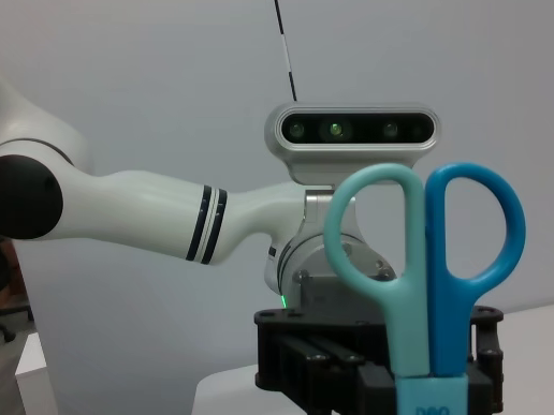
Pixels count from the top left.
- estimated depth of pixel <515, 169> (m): 0.851
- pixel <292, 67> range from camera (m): 0.821
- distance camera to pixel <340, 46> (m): 0.819
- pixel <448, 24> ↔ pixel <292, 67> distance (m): 0.202
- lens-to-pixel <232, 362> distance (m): 0.887
